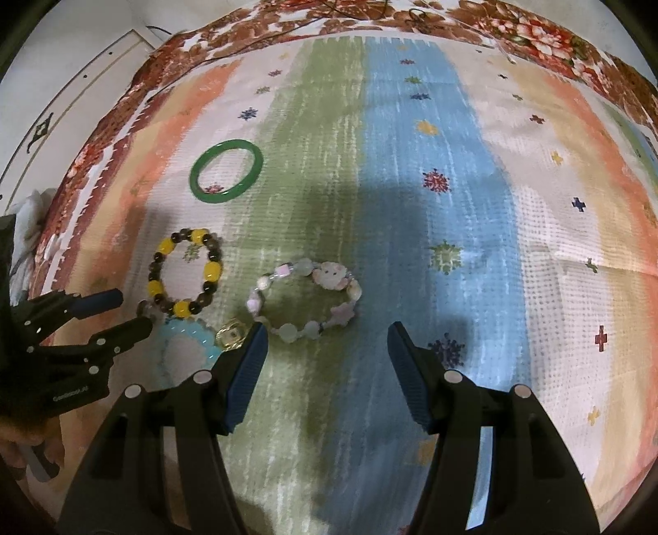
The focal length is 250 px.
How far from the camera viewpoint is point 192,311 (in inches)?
6.33

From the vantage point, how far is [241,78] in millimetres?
296

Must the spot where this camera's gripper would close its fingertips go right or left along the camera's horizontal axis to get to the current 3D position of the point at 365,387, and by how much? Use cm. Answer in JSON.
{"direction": "right", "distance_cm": 1.9}

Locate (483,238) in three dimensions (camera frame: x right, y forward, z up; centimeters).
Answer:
(10.1, 14.3, 1.8)

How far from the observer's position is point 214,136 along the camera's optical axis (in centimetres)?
24.0

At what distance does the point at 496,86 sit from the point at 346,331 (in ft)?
1.122

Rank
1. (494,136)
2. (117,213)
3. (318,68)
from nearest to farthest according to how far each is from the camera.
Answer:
(494,136) → (117,213) → (318,68)

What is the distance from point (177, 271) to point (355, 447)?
18.0 centimetres

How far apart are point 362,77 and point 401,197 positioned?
19.4cm

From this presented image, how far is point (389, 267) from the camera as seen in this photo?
150mm

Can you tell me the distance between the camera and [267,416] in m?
0.128

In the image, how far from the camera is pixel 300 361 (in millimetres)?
139

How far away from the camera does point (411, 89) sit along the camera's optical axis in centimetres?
21.6

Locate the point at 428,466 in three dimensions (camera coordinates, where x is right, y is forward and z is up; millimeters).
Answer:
(56, 99, -112)

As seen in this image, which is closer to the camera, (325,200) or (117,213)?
(325,200)

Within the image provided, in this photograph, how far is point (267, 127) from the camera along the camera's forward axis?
22.6 cm

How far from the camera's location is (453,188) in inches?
6.34

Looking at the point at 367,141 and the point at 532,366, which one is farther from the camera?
the point at 367,141

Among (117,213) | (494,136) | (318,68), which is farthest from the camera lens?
(318,68)

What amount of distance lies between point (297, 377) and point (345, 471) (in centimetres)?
6.5

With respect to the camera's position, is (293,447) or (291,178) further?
(291,178)

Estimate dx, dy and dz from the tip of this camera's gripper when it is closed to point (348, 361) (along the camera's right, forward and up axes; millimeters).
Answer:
(10, 5, -17)

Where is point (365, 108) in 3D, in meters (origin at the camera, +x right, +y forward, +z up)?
(0.036, 0.212, 0.155)

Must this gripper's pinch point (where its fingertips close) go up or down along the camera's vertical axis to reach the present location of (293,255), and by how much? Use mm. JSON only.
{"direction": "up", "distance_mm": 44}

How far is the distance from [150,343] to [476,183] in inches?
11.13

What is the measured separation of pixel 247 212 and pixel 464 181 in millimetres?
169

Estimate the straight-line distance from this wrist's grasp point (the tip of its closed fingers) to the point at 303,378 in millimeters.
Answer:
33
